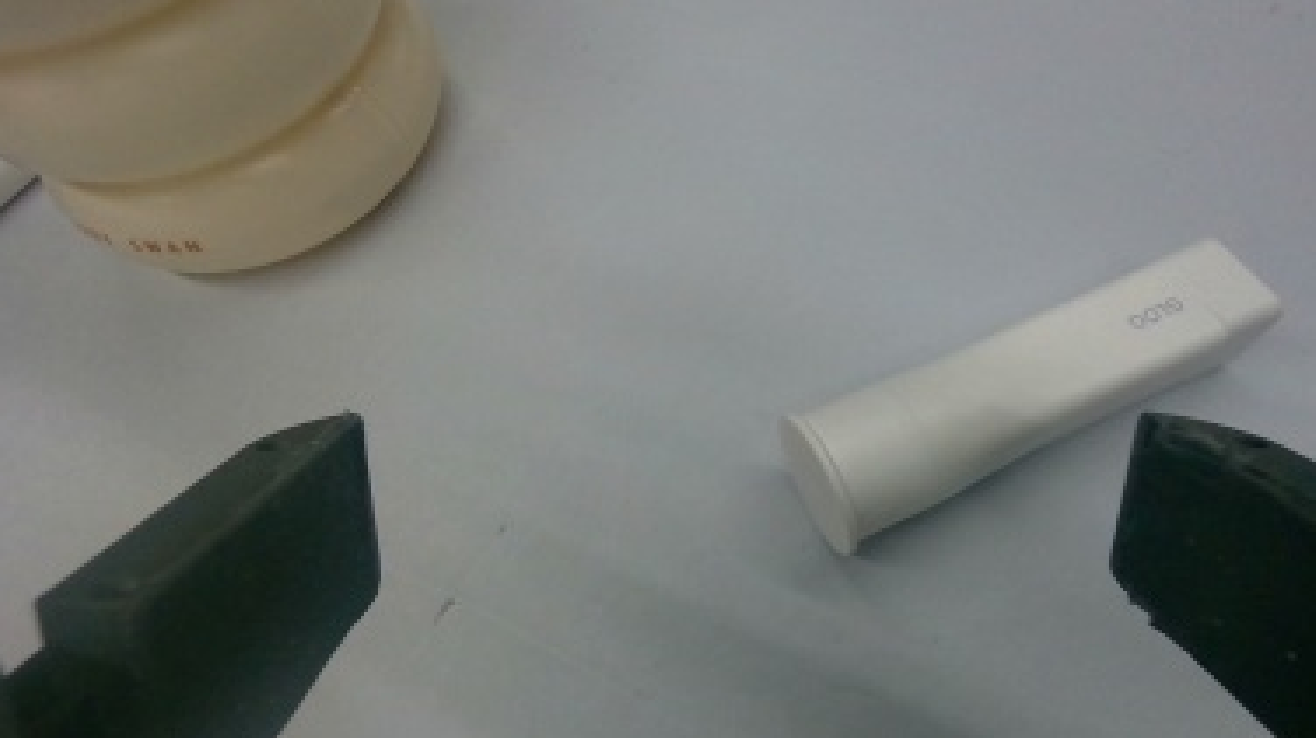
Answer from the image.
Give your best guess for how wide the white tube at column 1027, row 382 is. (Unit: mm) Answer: About 20mm.
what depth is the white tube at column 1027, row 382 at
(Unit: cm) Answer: About 12.4cm.
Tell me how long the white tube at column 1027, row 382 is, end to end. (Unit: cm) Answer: About 8.6cm.
